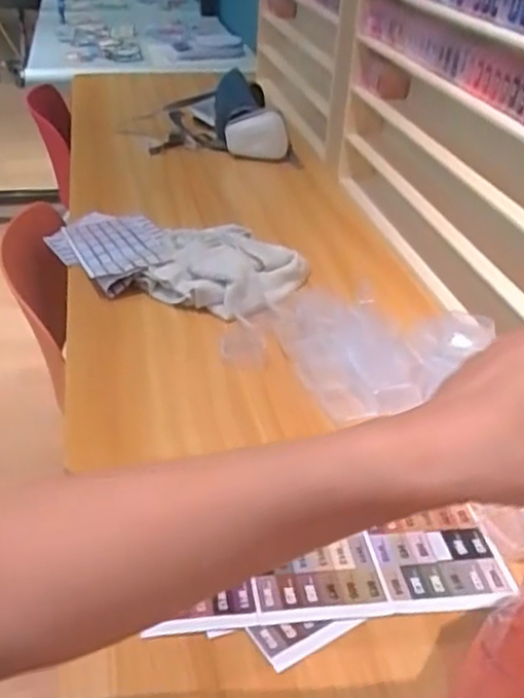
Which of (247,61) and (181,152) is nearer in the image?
(181,152)

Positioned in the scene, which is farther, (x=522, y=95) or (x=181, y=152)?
(x=181, y=152)

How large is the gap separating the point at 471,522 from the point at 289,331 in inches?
11.19

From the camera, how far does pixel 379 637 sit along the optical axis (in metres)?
0.472

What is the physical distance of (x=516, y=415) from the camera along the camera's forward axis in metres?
0.301

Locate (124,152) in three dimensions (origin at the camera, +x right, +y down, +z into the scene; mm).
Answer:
(-256, -365, 1308)

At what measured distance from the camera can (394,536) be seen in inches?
21.42

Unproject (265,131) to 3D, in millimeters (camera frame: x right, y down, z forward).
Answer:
(5, -356, 1161)

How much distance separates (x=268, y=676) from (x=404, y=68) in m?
0.773

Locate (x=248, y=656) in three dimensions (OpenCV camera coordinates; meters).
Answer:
(-0.009, 0.198, 0.454)

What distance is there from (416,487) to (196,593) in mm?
103

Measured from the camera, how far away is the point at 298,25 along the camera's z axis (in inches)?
59.46

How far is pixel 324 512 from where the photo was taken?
288 millimetres

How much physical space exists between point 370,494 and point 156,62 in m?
1.781

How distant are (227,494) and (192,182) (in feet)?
3.334

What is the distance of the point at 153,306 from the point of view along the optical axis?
2.712 ft

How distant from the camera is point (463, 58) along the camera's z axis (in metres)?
0.769

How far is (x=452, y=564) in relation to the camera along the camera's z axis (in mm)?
528

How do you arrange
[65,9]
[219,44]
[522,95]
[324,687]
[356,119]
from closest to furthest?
[324,687], [522,95], [356,119], [219,44], [65,9]

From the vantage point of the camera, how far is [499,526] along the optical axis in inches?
22.20

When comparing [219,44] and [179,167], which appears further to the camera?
[219,44]

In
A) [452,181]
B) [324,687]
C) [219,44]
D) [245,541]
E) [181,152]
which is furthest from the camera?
[219,44]

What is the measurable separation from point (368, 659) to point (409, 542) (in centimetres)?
10.8
